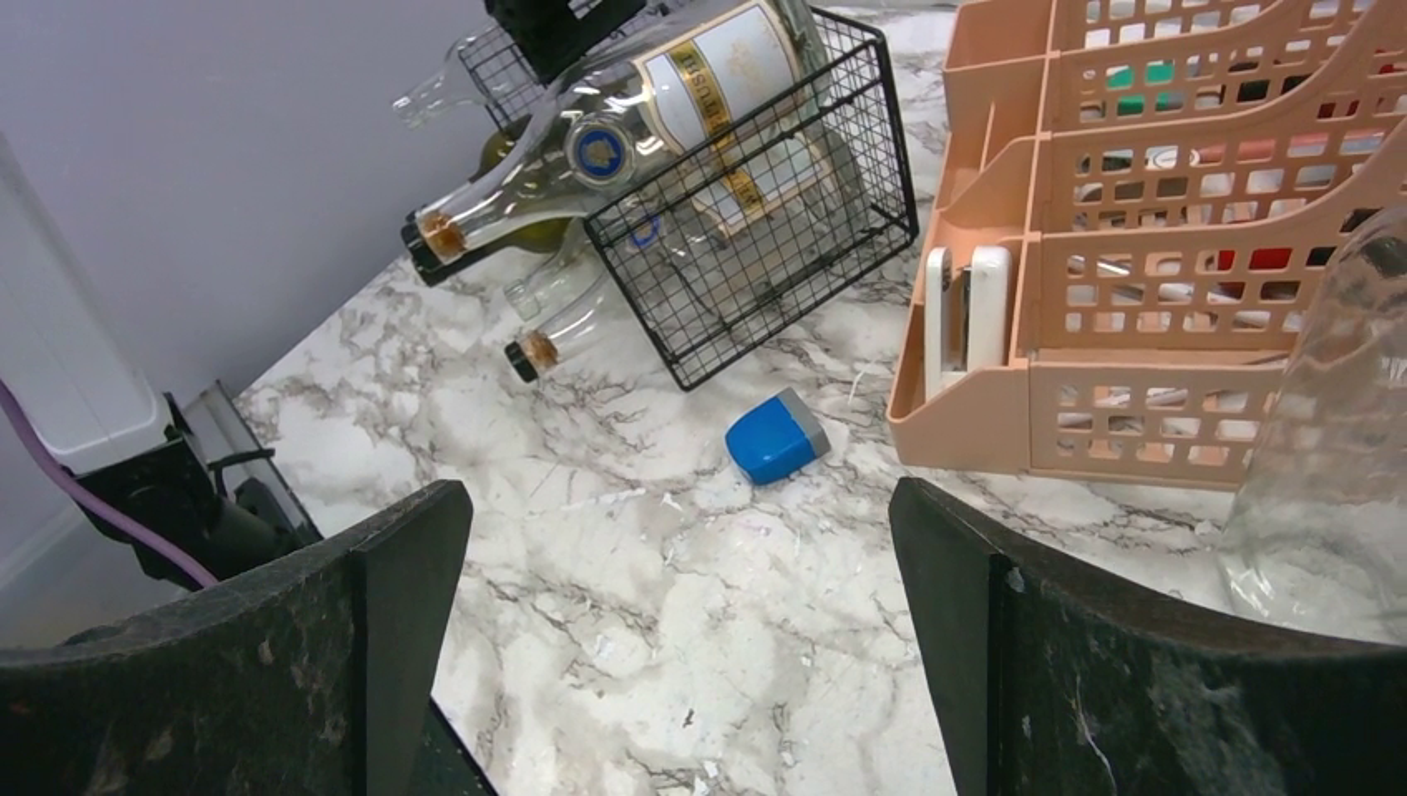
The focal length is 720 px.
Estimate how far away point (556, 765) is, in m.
0.366
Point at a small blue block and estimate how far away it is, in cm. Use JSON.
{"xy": [774, 438], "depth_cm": 41.4}
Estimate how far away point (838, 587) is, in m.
0.370
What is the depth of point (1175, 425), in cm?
31.8
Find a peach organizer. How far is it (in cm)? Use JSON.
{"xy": [1175, 156], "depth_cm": 38.6}
